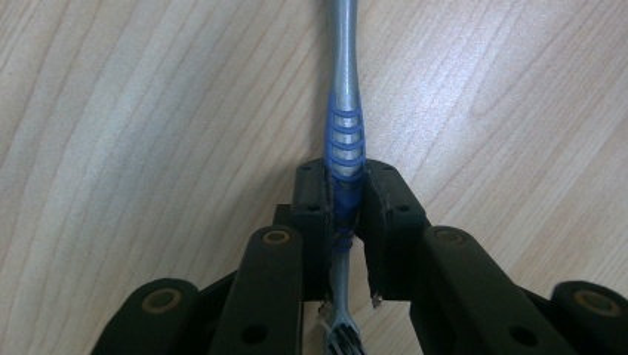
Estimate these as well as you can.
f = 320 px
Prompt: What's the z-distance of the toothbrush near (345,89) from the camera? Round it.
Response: Along the camera's viewing axis, the toothbrush near (345,89) is 8 centimetres out.

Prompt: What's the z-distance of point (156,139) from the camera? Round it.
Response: Along the camera's viewing axis, point (156,139) is 10 centimetres out.

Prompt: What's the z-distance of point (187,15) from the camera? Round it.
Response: Along the camera's viewing axis, point (187,15) is 10 centimetres out.

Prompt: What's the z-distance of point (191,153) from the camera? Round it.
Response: Along the camera's viewing axis, point (191,153) is 10 centimetres out.

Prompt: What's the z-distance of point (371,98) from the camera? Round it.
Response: Along the camera's viewing axis, point (371,98) is 11 centimetres out.

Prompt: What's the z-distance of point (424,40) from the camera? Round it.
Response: Along the camera's viewing axis, point (424,40) is 10 centimetres out.

